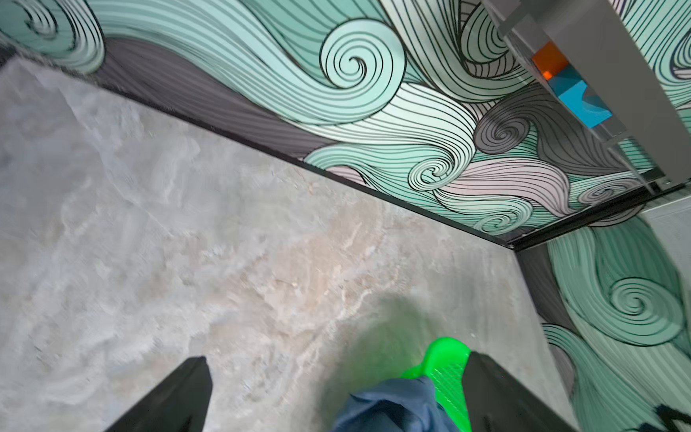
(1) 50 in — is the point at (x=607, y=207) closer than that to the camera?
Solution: Yes.
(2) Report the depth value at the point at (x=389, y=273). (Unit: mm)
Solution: It's roughly 501 mm from the lens.
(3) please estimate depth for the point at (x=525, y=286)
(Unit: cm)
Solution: Somewhere near 76.2 cm.
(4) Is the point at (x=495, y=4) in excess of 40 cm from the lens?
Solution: No.
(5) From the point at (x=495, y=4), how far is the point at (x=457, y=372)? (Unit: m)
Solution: Close to 0.449 m.
